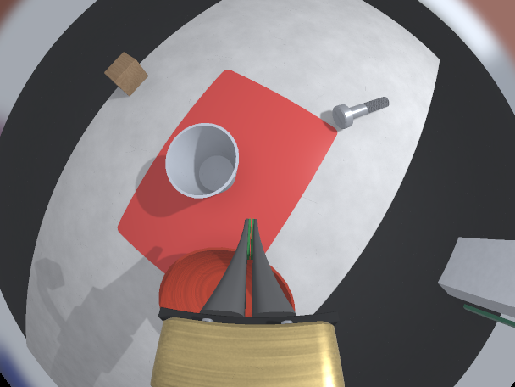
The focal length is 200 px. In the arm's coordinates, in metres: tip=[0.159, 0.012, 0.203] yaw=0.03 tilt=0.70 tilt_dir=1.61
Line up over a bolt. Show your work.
Bolt: pixel (346, 114)
Spot straight below the gripper: (255, 215)
Offset right in the image: about 0.132 m
Offset up in the image: about 0.144 m
Image right, in the arm's axes = (cos(yaw), sin(yaw)) = (cos(0.03), sin(0.03)) = (1.000, 0.030)
Image up, in the arm's axes = (-sin(yaw), cos(yaw)) = (-0.030, 1.000)
Move = offset right * image right + offset up * image up = 0.132 * (1.000, 0.030) + 0.144 * (-0.030, 1.000) = (0.128, 0.148) m
New position = tip + move = (0.159, 0.012) + (0.128, 0.148) = (0.287, 0.160) m
Distance to move = sqrt(0.128^2 + 0.148^2) = 0.196 m
Lined up already (within 0.02 m)? 0.196 >= 0.02, so no
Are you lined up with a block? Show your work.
Block: pixel (126, 73)
Spot straight below the gripper: (255, 215)
Offset right in the image: about -0.234 m
Offset up in the image: about 0.235 m
Image right, in the arm's axes = (cos(yaw), sin(yaw)) = (cos(0.03), sin(0.03)) = (1.000, 0.030)
Image up, in the arm's axes = (-sin(yaw), cos(yaw)) = (-0.030, 1.000)
Move = offset right * image right + offset up * image up = -0.234 * (1.000, 0.030) + 0.235 * (-0.030, 1.000) = (-0.241, 0.228) m
New position = tip + move = (0.159, 0.012) + (-0.241, 0.228) = (-0.082, 0.240) m
Distance to move = sqrt((-0.241)^2 + 0.228^2) = 0.332 m
Lined up (within 0.02 m)? 0.332 >= 0.02, so no
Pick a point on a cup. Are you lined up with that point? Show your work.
Cup: pixel (202, 160)
Spot straight below the gripper: (255, 215)
Offset right in the image: about -0.077 m
Offset up in the image: about 0.077 m
Image right, in the arm's axes = (cos(yaw), sin(yaw)) = (cos(0.03), sin(0.03)) = (1.000, 0.030)
Image up, in the arm's axes = (-sin(yaw), cos(yaw)) = (-0.030, 1.000)
Move = offset right * image right + offset up * image up = -0.077 * (1.000, 0.030) + 0.077 * (-0.030, 1.000) = (-0.079, 0.075) m
New position = tip + move = (0.159, 0.012) + (-0.079, 0.075) = (0.080, 0.087) m
Distance to move = sqrt((-0.079)^2 + 0.075^2) = 0.109 m
Lined up (within 0.02 m)? 0.109 >= 0.02, so no
